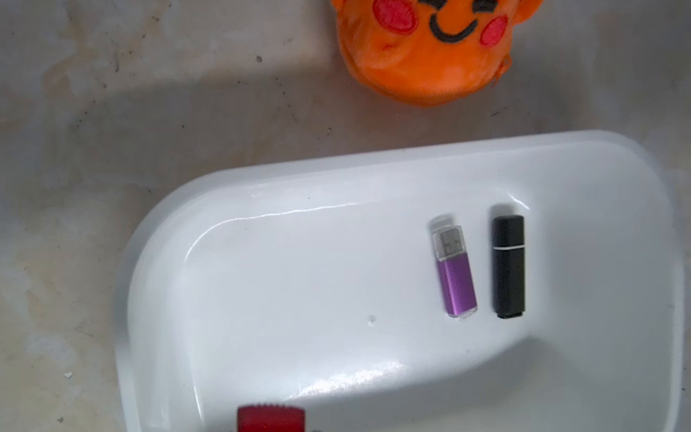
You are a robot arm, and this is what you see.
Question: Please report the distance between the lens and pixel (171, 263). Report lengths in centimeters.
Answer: The depth is 17.3 cm.

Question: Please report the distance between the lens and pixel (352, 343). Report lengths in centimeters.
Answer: The depth is 20.5 cm.

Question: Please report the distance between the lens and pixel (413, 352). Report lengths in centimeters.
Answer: The depth is 21.7 cm.

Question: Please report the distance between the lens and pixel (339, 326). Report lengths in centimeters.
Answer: The depth is 20.2 cm.

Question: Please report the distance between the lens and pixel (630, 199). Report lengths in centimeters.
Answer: The depth is 19.6 cm.

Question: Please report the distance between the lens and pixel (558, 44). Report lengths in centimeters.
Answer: The depth is 24.6 cm.

